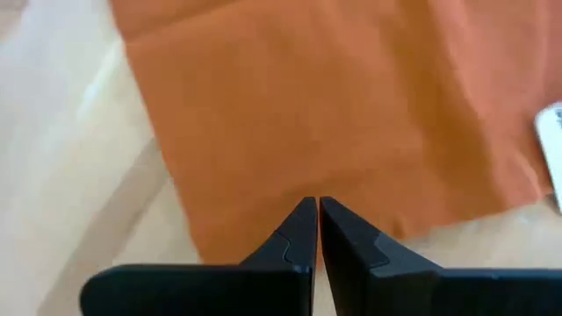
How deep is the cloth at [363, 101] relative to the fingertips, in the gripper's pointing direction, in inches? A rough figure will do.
around 1 inch

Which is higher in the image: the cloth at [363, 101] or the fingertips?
the cloth at [363, 101]

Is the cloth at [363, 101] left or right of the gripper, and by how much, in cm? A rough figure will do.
2 centimetres to the right

